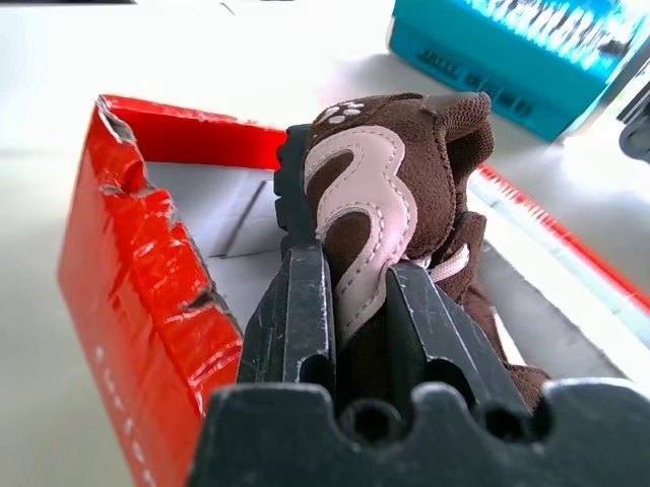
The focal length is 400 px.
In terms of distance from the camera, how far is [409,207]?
0.094 meters

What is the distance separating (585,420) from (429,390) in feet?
0.068

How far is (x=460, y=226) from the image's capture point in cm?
11.2

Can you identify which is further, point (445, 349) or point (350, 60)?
point (350, 60)

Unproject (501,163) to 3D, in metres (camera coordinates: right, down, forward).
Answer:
(0.165, -0.073, 0.367)

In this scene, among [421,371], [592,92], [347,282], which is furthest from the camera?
[592,92]

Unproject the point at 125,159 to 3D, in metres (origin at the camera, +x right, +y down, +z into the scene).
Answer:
(-0.060, -0.026, 0.122)

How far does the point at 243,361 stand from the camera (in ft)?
0.219

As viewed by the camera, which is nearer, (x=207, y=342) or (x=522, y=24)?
(x=207, y=342)

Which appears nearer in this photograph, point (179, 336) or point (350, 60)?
point (179, 336)

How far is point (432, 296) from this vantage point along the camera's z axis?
7.6cm

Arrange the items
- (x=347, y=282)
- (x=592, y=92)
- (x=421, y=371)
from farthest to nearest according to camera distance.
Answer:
(x=592, y=92)
(x=347, y=282)
(x=421, y=371)

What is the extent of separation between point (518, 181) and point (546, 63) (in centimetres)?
10.6

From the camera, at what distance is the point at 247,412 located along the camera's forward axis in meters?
0.055

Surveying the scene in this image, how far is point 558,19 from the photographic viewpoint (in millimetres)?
355

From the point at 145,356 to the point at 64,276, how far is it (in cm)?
8.8

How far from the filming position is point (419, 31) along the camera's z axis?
39.5cm

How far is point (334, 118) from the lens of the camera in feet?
0.411

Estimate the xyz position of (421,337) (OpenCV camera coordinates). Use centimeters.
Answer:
(1.7, 1.6, 6.6)

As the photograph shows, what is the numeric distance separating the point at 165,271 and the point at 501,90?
15.31 inches

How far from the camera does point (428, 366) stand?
0.063 meters

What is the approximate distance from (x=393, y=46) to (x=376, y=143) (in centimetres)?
38.3

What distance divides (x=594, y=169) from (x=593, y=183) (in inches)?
1.03
